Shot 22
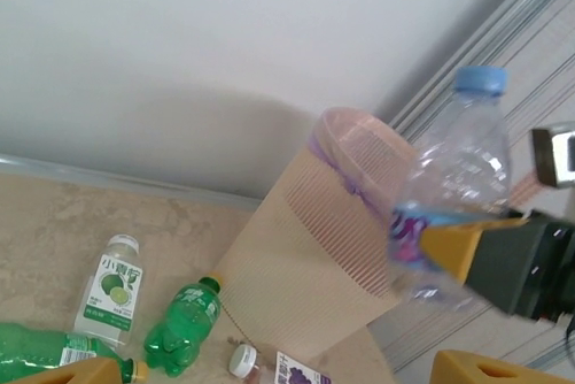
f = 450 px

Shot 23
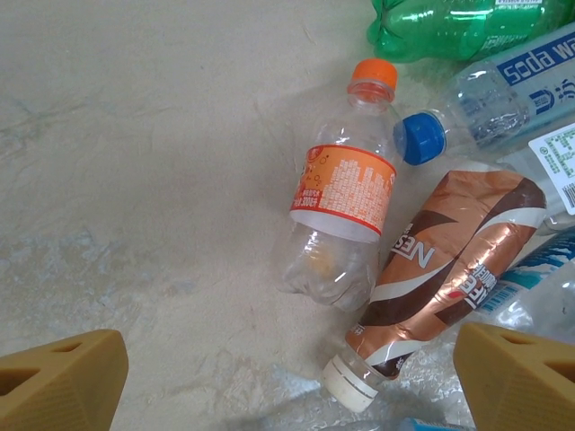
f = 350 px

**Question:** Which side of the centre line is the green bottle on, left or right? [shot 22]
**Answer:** left

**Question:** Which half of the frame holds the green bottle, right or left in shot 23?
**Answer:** right

